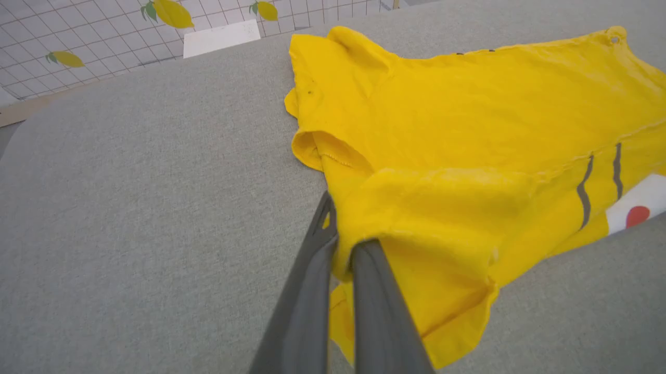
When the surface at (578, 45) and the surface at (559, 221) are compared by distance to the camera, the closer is the surface at (559, 221).
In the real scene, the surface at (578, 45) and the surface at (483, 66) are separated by 0.138 m, point to point.
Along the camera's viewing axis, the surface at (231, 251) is 0.201 m out.
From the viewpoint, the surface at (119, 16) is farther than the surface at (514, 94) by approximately 0.389 m.
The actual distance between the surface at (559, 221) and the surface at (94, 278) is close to 0.354 m.
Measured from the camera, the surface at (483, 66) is 0.281 m away.
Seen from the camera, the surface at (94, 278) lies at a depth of 0.198 m.
